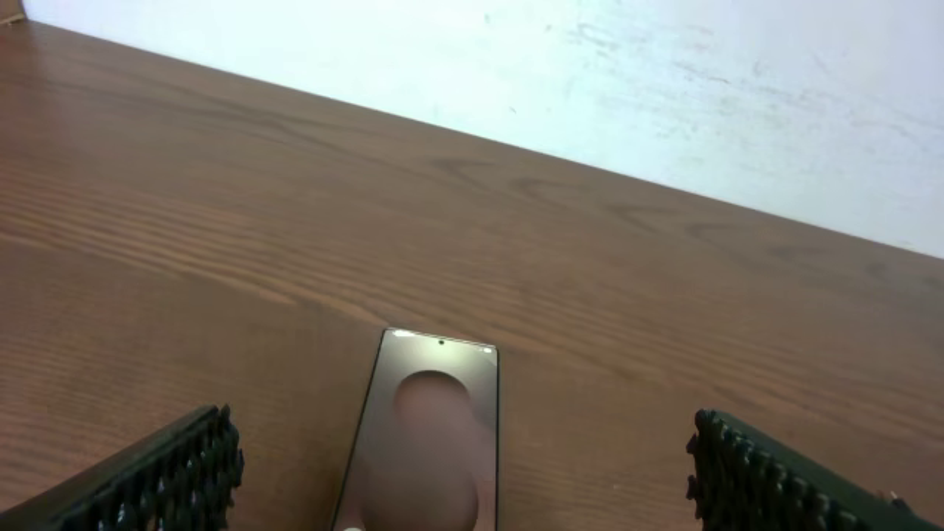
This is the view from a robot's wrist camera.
left or right from the gripper to the phone @ <421, 477>:
left
Vertical TCP aim correction toward the phone @ <421, 477> (wrist cam):
down
remaining stroke from fingertips to the phone @ <421, 477>:
10 centimeters
